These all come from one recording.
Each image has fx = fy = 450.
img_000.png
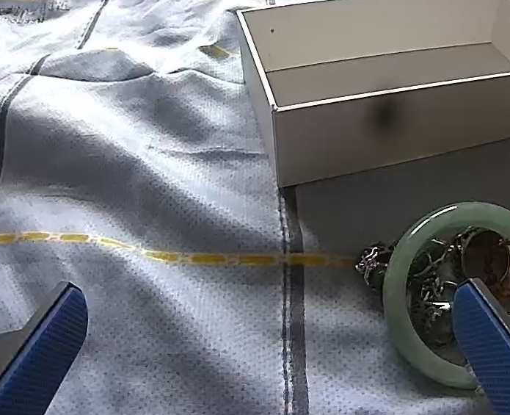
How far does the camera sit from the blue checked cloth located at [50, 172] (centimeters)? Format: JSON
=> {"estimate_cm": 22}
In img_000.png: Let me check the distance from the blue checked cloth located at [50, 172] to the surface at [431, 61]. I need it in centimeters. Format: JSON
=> {"estimate_cm": 24}
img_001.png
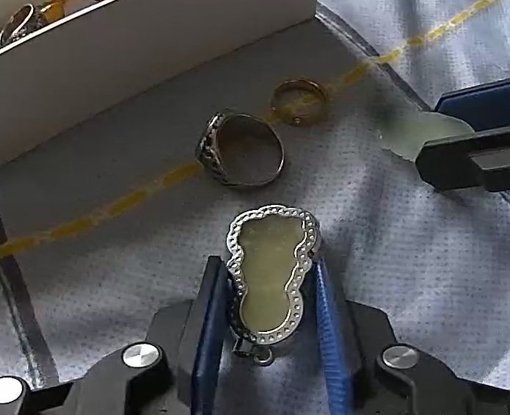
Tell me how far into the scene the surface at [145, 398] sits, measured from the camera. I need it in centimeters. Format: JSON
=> {"estimate_cm": 8}
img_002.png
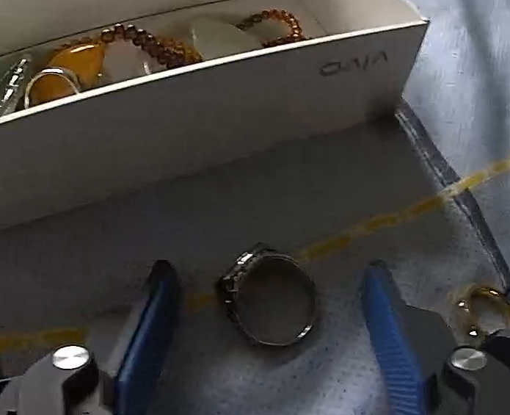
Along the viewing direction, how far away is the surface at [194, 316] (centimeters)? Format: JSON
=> {"estimate_cm": 12}
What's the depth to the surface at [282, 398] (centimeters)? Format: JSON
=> {"estimate_cm": 11}
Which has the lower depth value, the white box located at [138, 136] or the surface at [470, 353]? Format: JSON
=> {"estimate": "surface at [470, 353]"}
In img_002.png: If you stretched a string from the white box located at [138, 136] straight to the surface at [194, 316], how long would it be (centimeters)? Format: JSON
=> {"estimate_cm": 5}
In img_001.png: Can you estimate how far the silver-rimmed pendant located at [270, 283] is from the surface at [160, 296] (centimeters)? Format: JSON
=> {"estimate_cm": 3}
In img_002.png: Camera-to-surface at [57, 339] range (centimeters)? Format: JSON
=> {"estimate_cm": 12}
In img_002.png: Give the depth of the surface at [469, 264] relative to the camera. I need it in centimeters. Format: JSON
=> {"estimate_cm": 13}
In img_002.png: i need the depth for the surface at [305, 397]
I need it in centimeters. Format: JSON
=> {"estimate_cm": 11}
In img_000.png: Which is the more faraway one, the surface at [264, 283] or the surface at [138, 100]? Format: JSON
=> {"estimate": "surface at [138, 100]"}
